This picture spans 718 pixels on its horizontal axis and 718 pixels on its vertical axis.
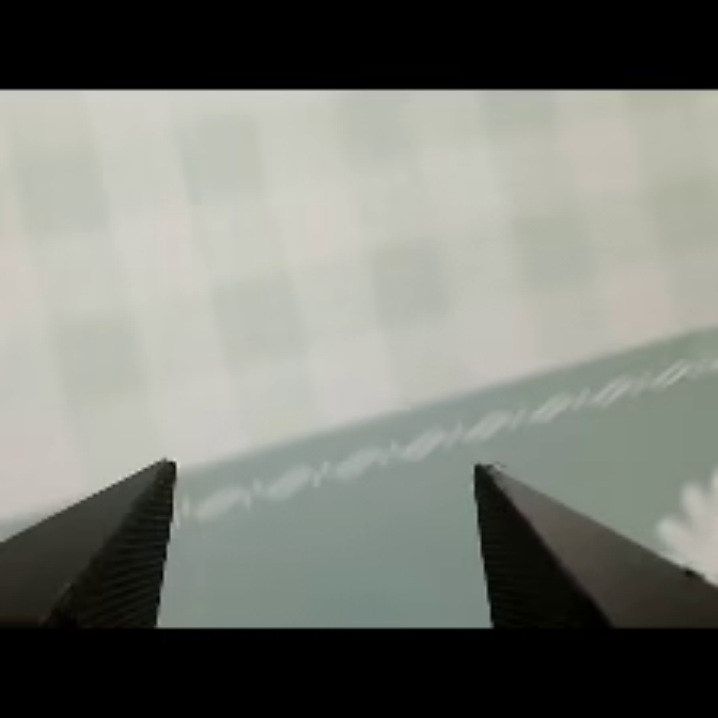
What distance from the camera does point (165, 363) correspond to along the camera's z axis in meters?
0.369

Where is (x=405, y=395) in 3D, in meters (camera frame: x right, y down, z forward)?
(0.036, 0.012, 0.387)

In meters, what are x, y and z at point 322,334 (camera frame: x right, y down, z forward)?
(-0.006, -0.018, 0.381)

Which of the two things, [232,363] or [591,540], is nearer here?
[591,540]

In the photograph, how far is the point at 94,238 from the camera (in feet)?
1.205

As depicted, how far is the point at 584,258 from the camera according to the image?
404 mm

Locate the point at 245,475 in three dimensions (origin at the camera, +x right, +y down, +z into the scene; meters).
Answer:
(-0.043, 0.051, 0.373)

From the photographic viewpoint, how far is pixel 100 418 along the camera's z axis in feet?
1.194

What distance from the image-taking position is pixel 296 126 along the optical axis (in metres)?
0.383

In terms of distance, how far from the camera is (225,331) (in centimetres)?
37.4

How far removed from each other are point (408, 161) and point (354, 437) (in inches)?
5.61

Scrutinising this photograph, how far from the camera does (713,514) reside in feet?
1.339

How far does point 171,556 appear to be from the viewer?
1.197ft

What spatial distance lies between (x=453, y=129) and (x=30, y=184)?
0.210 m

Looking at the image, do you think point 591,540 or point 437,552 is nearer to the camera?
point 591,540

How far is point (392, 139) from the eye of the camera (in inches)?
15.37

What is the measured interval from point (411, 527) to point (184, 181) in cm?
20.4

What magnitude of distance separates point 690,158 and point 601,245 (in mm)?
72

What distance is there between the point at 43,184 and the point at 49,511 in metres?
0.154
